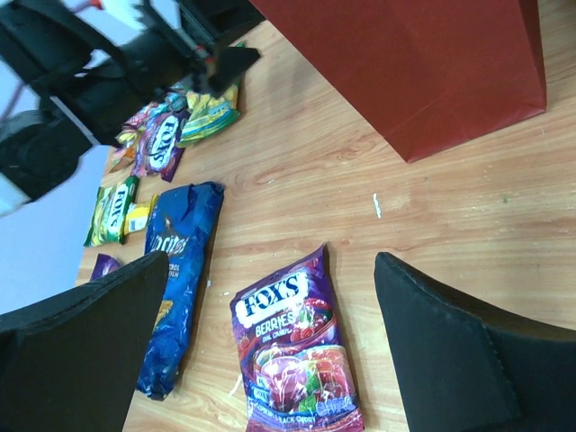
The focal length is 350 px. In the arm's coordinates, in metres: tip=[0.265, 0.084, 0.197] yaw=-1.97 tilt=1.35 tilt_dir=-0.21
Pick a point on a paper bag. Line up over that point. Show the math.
Paper bag: at (441, 74)
Where the gripper would land: (424, 310)
Error right in the picture ≈ 0.066 m
Error up in the picture ≈ 0.131 m
Picture right, in the arm's axes = (cos(yaw), sin(yaw)) = (cos(-1.97), sin(-1.97)) = (-0.389, -0.921)
Picture up, in the arm's axes = (-sin(yaw), cos(yaw)) = (0.921, -0.389)
Move = error right × picture right + error up × picture up = 0.066 × (-0.389, -0.921) + 0.131 × (0.921, -0.389) = (0.095, -0.112) m
New position = tip + move = (0.265, 0.084) + (0.095, -0.112) = (0.360, -0.028) m
Length of the move = √(0.095² + (-0.112)²) = 0.147 m
Lined up before moving (within 0.02 m)? 0.147 ≥ 0.02, so no
